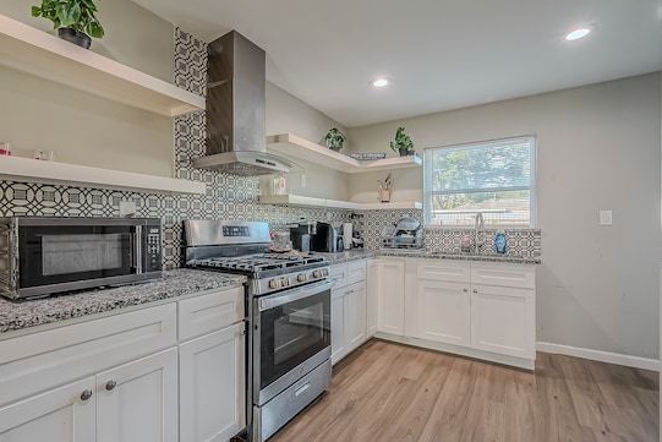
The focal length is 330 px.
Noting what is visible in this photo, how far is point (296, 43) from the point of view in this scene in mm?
2324

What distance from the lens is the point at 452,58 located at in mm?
2564

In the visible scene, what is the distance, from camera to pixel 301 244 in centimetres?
306

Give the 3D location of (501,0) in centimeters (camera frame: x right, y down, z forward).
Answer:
(94, -122, 196)

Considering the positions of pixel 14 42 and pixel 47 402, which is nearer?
pixel 47 402

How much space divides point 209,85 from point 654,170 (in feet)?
11.9

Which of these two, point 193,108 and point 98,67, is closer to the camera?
point 98,67

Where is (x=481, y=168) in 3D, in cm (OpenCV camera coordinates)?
(154, -54, 355)

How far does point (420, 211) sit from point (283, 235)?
166 centimetres

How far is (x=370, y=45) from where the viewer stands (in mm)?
2370

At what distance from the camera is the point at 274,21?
2064 millimetres

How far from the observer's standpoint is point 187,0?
184cm

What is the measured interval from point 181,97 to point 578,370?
11.8 feet

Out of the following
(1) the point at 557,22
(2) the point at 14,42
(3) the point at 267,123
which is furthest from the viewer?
(3) the point at 267,123

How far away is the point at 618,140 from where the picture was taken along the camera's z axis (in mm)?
3061

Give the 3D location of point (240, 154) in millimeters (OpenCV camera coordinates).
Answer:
(-546, -390, 1942)

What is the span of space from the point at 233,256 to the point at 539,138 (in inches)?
119

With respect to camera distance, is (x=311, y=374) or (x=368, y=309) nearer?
(x=311, y=374)

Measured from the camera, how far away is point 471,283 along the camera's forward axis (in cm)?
296

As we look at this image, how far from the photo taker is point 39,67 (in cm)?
142

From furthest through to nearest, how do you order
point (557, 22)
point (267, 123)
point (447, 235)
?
point (447, 235), point (267, 123), point (557, 22)

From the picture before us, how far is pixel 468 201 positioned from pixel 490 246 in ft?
1.69

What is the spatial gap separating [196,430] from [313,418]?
0.80 metres
